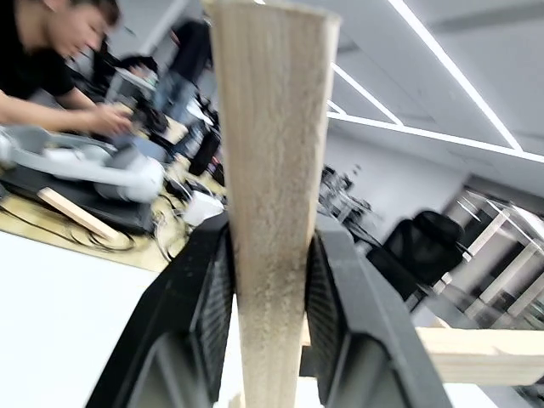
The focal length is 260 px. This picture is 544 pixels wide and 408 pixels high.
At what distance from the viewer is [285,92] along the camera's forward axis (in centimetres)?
5.5

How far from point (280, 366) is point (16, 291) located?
368 mm

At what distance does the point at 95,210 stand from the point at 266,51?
551 mm

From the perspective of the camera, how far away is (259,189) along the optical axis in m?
0.066

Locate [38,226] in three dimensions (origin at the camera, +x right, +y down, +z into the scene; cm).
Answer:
(-37.3, 2.5, 41.2)

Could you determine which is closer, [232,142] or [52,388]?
[232,142]

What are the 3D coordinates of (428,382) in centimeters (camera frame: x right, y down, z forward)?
(2.6, 2.8, 4.2)

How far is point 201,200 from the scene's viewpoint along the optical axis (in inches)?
25.30

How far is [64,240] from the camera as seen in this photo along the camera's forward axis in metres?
0.413

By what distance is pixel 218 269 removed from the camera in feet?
0.218

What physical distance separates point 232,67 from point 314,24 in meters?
0.018

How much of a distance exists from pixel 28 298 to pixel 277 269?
14.81 inches

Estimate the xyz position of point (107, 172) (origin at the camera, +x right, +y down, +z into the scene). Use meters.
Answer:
(-0.324, -0.077, 0.512)

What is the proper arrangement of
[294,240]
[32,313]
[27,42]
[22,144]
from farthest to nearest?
[27,42]
[22,144]
[32,313]
[294,240]

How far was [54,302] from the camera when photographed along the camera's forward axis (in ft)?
1.037

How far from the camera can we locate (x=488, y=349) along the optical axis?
12.2 cm

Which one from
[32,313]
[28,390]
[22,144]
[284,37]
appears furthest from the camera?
[22,144]

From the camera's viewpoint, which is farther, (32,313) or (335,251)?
(32,313)

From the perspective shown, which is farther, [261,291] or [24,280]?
[24,280]

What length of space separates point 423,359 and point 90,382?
339mm

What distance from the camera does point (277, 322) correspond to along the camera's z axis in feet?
0.284

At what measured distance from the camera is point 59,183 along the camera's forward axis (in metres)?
0.503

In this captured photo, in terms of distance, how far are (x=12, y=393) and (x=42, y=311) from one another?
0.323ft
